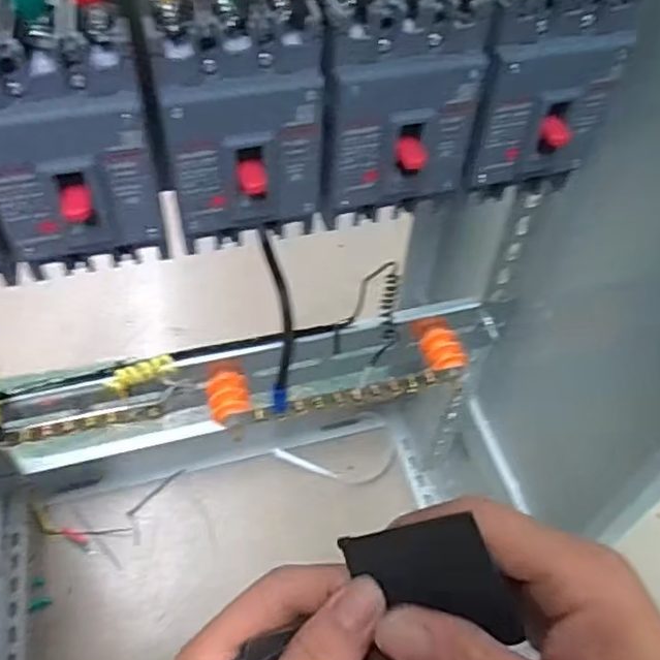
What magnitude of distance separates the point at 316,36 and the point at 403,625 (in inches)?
9.48

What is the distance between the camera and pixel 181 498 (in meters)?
0.936

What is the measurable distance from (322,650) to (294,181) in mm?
211

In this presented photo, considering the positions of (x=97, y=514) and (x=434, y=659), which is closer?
(x=434, y=659)

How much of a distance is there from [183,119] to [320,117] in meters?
0.065

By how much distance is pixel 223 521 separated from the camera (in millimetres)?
926

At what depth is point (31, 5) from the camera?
0.264 m

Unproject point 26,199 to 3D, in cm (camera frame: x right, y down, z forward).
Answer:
(-14.0, -6.0, 29.7)

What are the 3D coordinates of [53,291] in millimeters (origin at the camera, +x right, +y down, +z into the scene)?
(-471, -65, 1104)

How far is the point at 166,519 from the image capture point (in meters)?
0.917

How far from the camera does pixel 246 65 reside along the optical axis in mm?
287

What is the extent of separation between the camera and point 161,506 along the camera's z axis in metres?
0.925

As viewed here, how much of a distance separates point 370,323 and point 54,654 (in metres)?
0.591

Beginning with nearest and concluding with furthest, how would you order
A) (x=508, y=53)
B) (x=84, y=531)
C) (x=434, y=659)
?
(x=434, y=659)
(x=508, y=53)
(x=84, y=531)

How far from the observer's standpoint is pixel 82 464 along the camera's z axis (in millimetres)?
936

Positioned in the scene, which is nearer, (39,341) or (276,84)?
(276,84)

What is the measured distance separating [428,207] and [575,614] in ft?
1.926

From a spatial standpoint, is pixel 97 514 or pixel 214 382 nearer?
pixel 214 382

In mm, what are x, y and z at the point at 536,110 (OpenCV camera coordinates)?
(106, -113, 335)

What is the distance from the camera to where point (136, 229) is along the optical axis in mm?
330

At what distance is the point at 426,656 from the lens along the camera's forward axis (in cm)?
23.7

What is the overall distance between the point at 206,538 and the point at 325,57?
76.1 cm

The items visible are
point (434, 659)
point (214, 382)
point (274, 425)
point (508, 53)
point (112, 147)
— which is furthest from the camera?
point (274, 425)
